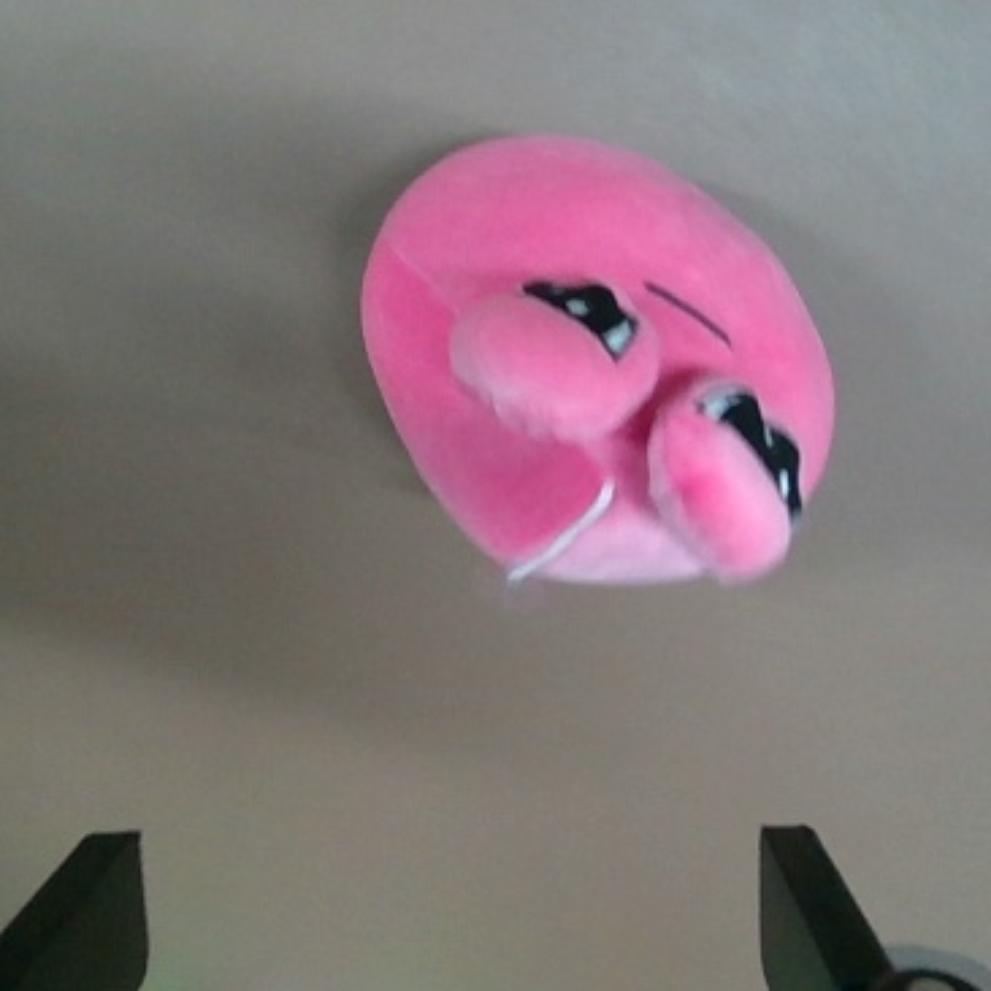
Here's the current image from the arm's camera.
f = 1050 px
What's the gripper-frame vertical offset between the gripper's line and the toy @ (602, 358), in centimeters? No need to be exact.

Moving 7 cm up aligns it.

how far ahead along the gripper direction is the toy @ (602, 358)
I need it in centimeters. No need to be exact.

That'd be 12 cm.

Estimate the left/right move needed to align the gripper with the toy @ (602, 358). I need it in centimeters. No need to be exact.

3 cm to the right, approximately.

